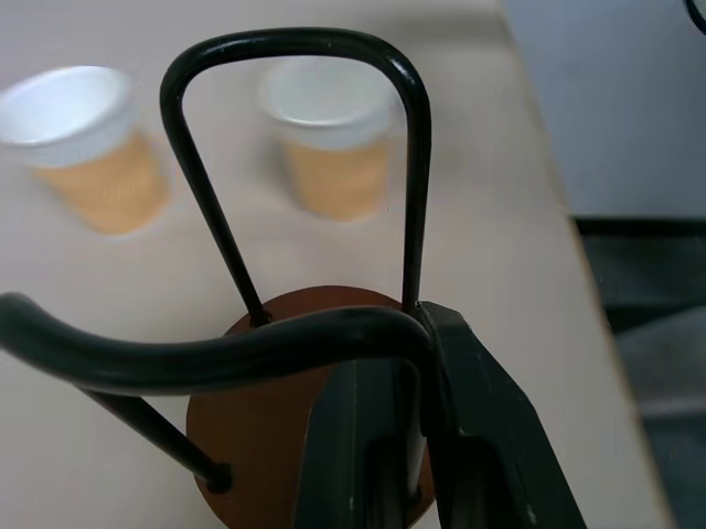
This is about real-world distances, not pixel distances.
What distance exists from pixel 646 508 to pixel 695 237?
3.521 feet

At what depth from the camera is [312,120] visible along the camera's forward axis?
0.230 metres

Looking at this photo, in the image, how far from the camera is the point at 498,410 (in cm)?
6.4

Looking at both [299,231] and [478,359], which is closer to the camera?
[478,359]

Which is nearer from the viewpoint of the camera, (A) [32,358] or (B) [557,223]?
(A) [32,358]

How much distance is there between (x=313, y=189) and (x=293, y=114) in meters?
0.045

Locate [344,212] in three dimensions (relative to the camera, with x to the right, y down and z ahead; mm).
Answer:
(-5, -34, 272)

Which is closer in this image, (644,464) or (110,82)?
(644,464)

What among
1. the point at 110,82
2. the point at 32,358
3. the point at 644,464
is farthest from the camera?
the point at 110,82

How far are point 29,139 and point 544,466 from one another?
0.289 metres

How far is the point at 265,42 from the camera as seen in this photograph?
80mm

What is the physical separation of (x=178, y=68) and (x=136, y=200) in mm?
205

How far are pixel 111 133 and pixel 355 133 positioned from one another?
135mm

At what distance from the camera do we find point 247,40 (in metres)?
0.080

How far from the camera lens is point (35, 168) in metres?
0.231

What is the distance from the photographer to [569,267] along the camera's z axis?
0.833 ft

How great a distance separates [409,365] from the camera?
69 millimetres

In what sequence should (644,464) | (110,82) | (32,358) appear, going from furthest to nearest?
(110,82)
(644,464)
(32,358)

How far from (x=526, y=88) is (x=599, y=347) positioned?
23.0cm

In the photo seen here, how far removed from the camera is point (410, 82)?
7.7cm

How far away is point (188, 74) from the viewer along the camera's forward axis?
0.089m

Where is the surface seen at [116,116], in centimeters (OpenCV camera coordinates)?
(-13.2, -8.4, 24.1)

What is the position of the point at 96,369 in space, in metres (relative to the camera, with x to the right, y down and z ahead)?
(-0.031, 0.013, 0.052)
